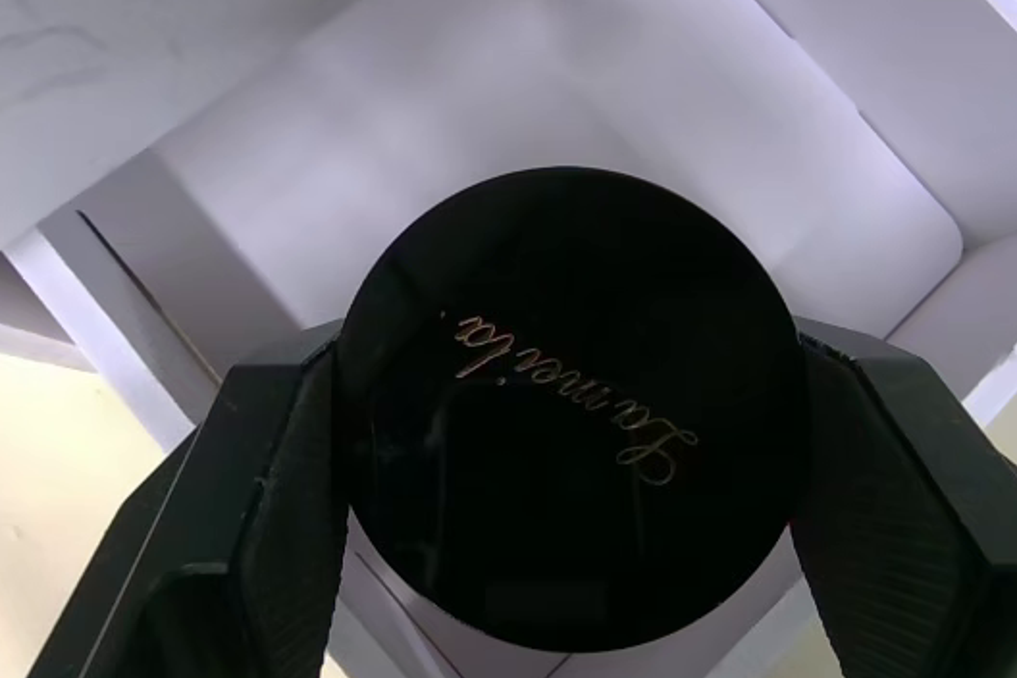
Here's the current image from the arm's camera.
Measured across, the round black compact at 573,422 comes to 4.9cm.
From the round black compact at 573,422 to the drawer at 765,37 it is 12.0cm.
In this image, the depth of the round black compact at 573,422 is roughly 7.9cm.
